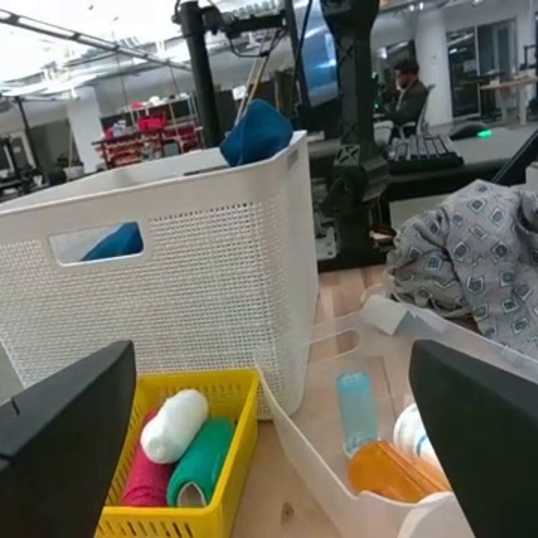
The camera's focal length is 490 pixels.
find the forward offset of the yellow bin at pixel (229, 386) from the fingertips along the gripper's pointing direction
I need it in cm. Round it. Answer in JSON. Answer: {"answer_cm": 25}
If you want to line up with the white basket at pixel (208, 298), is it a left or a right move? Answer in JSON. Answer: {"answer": "left"}
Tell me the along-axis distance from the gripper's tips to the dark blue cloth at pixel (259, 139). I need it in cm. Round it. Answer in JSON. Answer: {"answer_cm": 35}
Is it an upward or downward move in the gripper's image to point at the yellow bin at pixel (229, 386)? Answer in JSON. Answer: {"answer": "down"}
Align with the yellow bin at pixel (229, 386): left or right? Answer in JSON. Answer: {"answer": "left"}
